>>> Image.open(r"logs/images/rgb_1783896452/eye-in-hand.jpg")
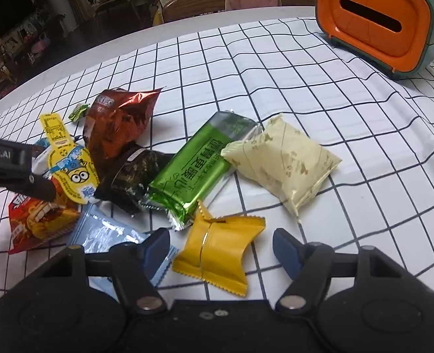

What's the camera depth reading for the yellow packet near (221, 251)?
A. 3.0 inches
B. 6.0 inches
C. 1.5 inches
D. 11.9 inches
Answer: B.
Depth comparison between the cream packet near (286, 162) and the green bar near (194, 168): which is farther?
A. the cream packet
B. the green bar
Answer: B.
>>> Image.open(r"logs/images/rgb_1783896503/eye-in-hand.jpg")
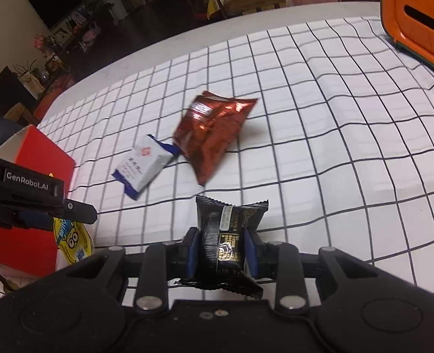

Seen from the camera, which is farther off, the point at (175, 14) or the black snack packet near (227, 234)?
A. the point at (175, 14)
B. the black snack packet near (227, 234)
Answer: A.
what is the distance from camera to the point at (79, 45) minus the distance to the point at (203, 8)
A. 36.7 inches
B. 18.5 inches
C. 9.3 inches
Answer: B.
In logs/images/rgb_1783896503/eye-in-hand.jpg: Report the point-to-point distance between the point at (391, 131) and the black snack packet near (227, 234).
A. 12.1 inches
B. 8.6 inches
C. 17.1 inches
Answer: B.
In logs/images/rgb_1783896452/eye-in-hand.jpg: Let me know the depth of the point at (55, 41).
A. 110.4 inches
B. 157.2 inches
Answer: A.
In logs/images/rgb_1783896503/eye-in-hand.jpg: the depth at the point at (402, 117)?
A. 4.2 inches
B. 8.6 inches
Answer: B.
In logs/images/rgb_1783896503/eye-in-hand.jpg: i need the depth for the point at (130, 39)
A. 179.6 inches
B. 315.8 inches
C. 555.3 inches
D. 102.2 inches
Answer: D.
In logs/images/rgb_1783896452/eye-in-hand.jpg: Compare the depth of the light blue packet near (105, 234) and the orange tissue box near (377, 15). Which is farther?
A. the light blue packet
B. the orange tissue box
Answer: B.
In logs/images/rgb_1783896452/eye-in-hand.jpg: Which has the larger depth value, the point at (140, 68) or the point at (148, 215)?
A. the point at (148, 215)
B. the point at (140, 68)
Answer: B.
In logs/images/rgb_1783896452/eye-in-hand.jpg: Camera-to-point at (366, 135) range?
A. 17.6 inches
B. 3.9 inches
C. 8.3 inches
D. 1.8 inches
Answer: C.
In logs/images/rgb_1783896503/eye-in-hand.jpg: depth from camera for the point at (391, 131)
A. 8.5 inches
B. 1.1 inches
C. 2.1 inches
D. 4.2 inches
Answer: A.
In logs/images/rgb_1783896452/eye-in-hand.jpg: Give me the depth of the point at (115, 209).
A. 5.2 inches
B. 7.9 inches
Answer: B.
